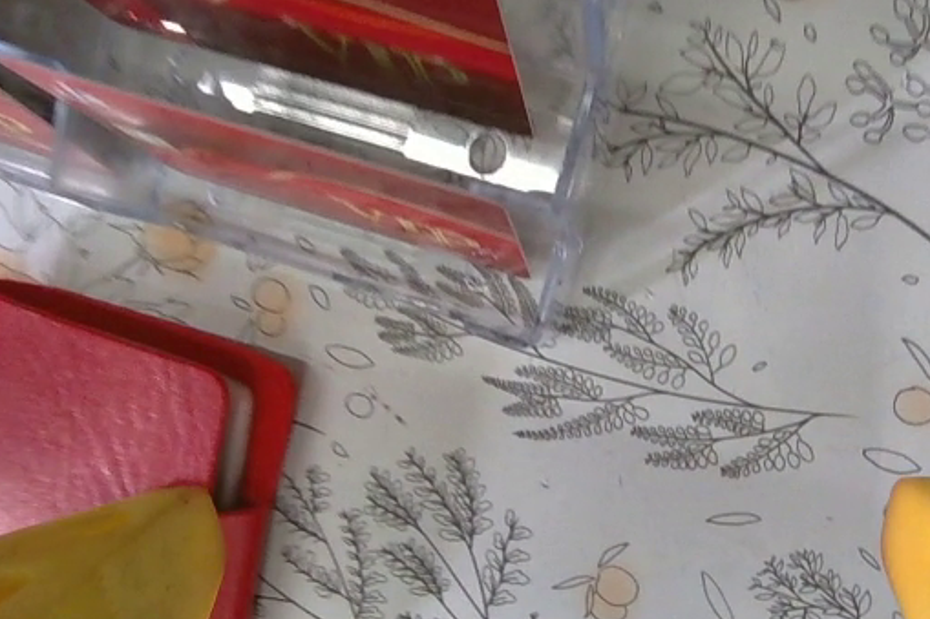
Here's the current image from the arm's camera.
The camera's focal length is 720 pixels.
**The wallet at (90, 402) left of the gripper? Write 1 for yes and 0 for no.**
1

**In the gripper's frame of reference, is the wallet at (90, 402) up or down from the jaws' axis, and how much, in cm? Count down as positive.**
2.4

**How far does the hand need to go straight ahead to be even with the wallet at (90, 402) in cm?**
5.6

